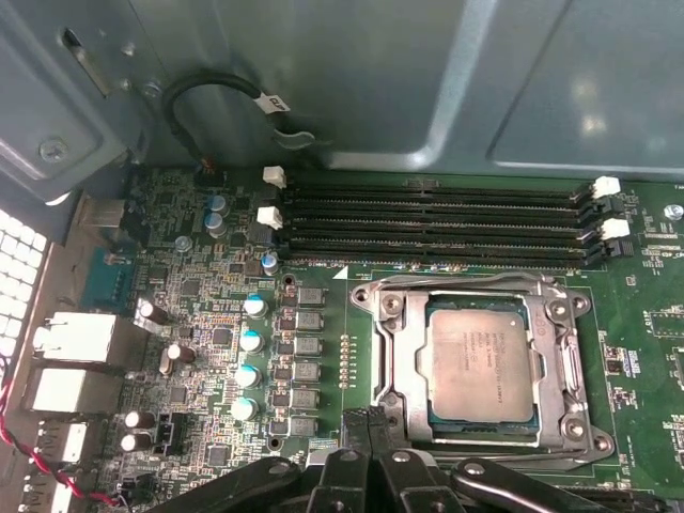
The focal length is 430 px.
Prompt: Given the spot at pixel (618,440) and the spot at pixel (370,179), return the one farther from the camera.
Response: the spot at pixel (370,179)

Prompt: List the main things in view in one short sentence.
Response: In view are a green circuit board, a processor in a metal socket frame, memory slots, capacitors, cables, a metal case and a black gripper.

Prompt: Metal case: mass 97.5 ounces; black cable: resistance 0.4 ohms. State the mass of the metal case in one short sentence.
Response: The metal case has a mass of 97.5 ounces.

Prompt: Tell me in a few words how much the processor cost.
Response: Can't tell from the photo.

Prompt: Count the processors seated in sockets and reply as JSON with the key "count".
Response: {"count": 1}

